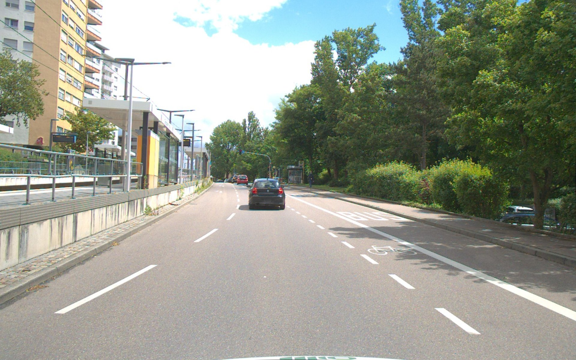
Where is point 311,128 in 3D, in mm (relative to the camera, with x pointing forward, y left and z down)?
(70331, -2692, -6659)

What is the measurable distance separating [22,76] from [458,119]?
226ft

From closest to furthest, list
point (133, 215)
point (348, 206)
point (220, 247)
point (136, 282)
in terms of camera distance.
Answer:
1. point (136, 282)
2. point (220, 247)
3. point (133, 215)
4. point (348, 206)

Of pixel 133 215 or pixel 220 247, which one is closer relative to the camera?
pixel 220 247

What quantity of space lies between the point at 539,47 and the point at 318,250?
6.44 meters

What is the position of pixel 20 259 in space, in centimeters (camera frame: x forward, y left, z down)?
(746, 420, 121)

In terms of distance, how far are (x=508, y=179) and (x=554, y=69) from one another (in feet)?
24.9

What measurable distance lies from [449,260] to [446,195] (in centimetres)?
1242

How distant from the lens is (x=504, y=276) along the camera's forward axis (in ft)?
25.5

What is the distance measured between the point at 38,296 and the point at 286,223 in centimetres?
1085

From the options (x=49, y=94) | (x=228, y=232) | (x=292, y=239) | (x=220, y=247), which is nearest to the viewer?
(x=220, y=247)

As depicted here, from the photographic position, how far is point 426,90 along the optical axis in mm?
39816

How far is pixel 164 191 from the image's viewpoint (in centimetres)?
2130

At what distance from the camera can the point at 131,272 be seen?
25.4 ft

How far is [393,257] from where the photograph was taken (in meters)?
9.59

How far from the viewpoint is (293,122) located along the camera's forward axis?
68164 millimetres

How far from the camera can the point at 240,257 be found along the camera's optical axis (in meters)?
9.30

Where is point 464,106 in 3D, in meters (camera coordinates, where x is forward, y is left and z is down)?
(18.23, -6.48, -2.51)

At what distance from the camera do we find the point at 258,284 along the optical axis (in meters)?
7.00

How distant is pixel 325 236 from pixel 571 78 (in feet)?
21.8

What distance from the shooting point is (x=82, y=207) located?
1029cm

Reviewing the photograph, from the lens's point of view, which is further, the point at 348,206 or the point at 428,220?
the point at 348,206
